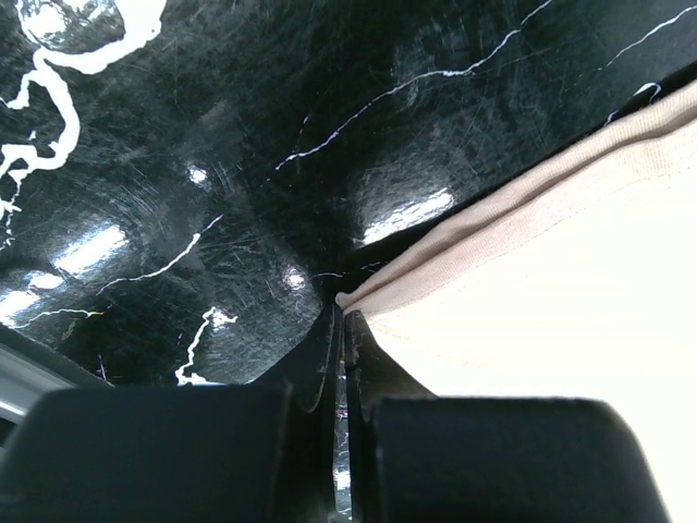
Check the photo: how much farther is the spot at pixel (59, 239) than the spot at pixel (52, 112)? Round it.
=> about 0.02 meters
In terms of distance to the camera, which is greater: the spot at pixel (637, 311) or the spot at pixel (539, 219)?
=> the spot at pixel (637, 311)
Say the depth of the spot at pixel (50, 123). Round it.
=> about 0.10 meters
